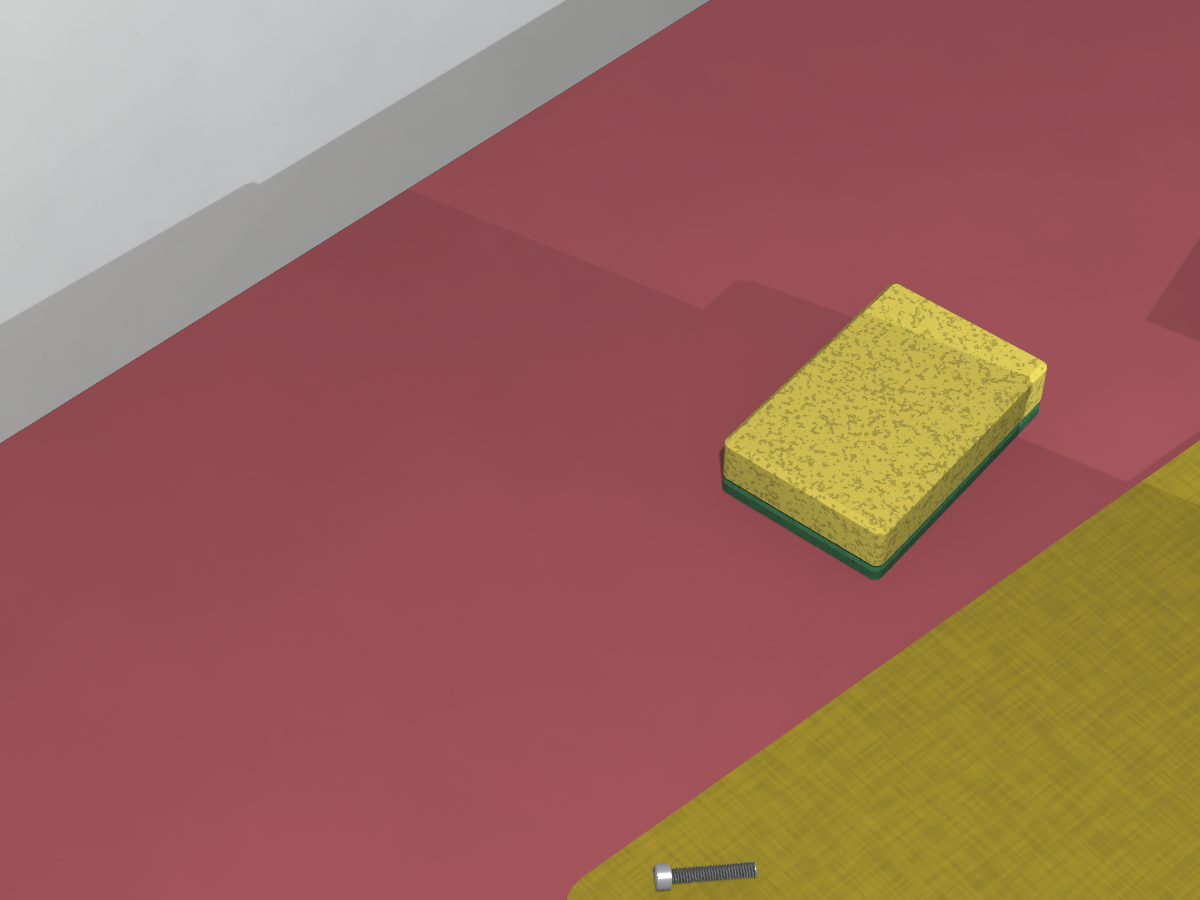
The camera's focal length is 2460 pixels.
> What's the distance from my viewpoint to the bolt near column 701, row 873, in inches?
It's about 28.6 in away.
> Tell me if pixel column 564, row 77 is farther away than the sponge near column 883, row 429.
Yes
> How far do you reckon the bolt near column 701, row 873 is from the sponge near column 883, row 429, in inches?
roughly 6.9 in
